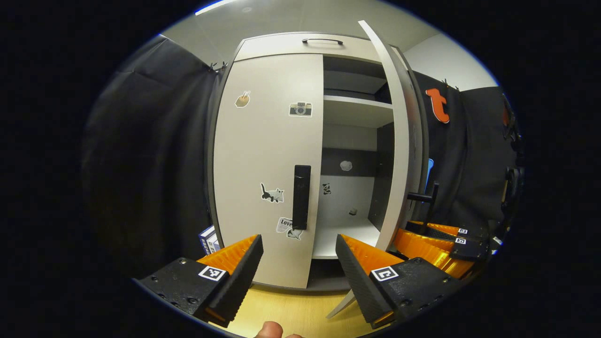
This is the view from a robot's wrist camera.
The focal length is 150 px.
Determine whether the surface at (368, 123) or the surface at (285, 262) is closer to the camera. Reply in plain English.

Should be the surface at (285, 262).

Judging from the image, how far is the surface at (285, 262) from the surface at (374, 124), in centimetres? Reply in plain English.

~58.7 cm

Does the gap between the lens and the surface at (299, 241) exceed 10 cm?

yes

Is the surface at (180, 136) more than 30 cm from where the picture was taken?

yes

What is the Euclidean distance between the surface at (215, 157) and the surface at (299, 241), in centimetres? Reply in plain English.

30.2 cm or so.

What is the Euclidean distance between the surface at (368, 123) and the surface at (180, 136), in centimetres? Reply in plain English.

approx 86.2 cm

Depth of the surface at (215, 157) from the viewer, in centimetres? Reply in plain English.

The camera is 31.4 cm from the surface at (215, 157).

